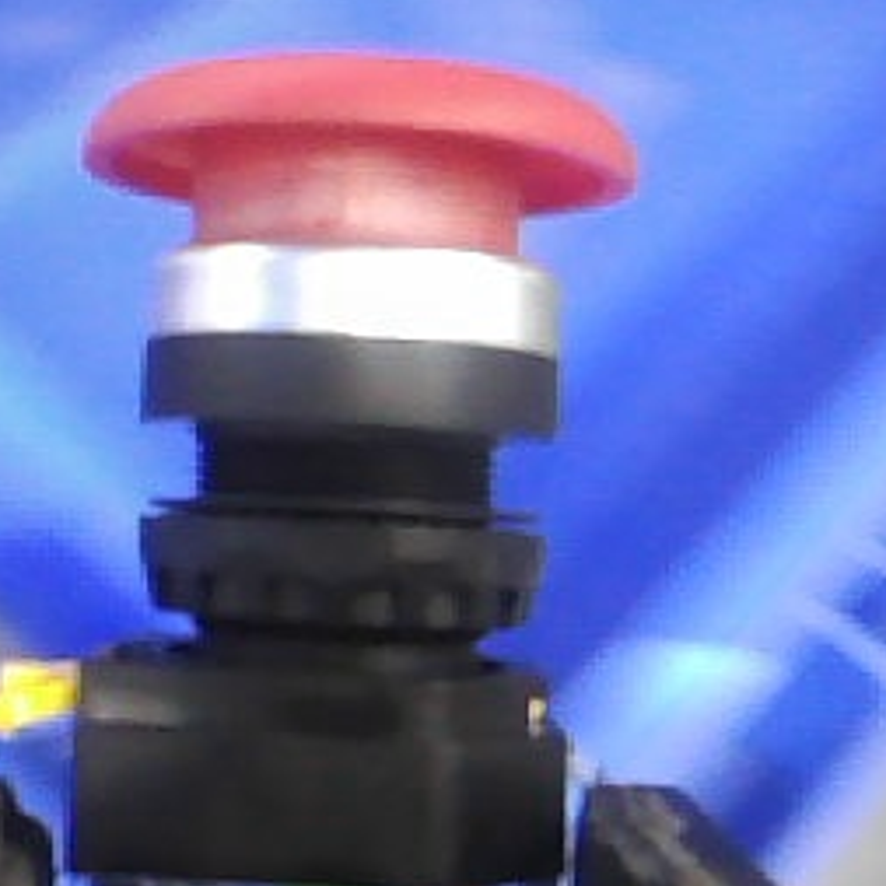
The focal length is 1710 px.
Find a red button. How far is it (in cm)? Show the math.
Location: (327, 152)
Edges: (85, 143), (635, 157)
Span in pixels = √((635 − 85)² + (157 − 143)²) = 550 px
Real span ≈ 3.6 cm
Depth = focal length × real span / span in pixels = 1710 × 3.6 / 550 = 11.2 cm
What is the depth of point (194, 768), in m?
0.109
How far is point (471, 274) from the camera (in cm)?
10.8
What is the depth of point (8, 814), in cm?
11.1
